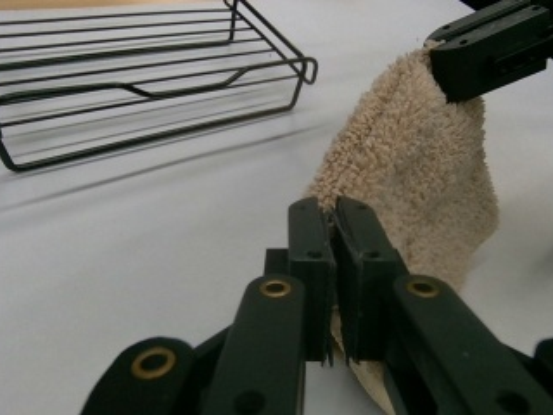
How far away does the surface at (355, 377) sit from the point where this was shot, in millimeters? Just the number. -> 177
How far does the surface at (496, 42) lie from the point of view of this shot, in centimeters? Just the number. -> 13.2
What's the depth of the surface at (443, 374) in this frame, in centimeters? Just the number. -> 5.0
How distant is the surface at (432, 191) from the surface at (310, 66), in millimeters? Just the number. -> 245
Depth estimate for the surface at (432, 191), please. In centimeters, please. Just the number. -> 15.8
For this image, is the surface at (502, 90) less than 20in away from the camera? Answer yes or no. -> Yes
